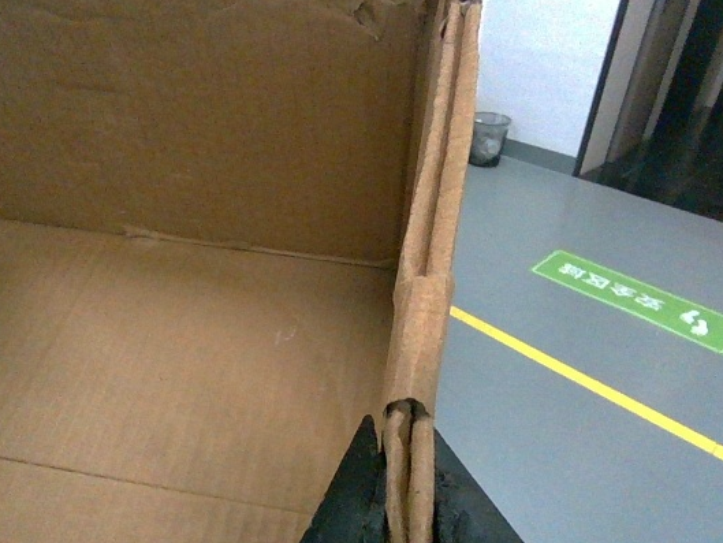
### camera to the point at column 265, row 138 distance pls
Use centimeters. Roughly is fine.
Depth: 26 cm.

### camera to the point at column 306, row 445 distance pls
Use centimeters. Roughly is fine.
Depth: 26 cm.

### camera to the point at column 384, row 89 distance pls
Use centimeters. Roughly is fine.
Depth: 23 cm.

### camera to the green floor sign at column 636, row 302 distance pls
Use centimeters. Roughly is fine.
Depth: 212 cm.

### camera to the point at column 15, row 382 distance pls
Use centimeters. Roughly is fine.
Depth: 28 cm.

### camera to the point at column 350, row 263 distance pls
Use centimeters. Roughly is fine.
Depth: 33 cm.

